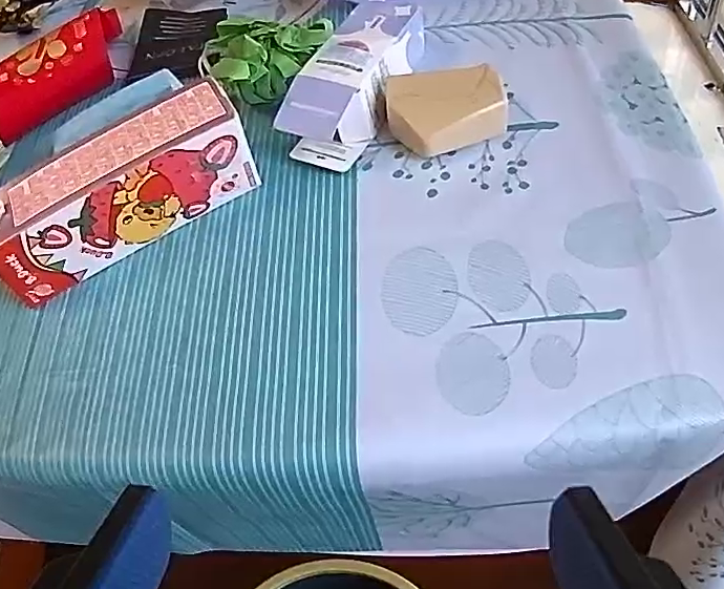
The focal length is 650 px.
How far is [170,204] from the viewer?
30.5 centimetres

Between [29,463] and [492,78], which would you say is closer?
[29,463]

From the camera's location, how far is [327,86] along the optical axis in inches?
12.31

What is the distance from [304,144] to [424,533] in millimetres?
208

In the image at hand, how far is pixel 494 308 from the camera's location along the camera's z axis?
0.276 m

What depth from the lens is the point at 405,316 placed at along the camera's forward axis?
279 millimetres

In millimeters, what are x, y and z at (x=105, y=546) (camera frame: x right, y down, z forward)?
(-42, 41, 94)

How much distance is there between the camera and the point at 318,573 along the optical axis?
62.0cm

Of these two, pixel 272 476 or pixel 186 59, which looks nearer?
pixel 272 476

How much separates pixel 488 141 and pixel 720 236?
5.11 inches

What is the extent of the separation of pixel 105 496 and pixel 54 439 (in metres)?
0.035

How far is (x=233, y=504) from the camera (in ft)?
0.906

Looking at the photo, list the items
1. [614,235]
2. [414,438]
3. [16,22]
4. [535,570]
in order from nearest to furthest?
[414,438] < [614,235] < [16,22] < [535,570]

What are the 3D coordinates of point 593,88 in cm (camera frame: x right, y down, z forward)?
(13.3, -12.0, 34.5)

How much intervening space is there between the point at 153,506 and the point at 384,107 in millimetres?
277

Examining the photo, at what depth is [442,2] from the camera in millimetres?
406

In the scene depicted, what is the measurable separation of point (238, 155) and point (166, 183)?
3.8 cm

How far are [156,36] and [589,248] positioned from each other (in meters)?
0.320

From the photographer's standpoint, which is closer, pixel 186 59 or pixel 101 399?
pixel 101 399

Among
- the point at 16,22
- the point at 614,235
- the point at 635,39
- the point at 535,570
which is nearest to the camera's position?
the point at 614,235

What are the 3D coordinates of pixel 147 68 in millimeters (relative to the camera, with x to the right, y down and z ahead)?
(-142, -150, 395)

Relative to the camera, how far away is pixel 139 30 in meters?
0.441

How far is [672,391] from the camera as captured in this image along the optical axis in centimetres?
24.4
